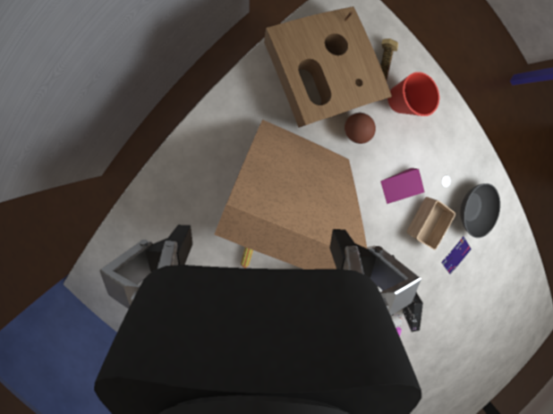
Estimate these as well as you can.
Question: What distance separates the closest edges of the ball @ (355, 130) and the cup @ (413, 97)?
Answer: 57 millimetres

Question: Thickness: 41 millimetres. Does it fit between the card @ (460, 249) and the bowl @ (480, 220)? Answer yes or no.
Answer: No

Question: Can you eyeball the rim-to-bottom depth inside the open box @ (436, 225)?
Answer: 41 millimetres

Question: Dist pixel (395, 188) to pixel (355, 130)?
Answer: 154 millimetres

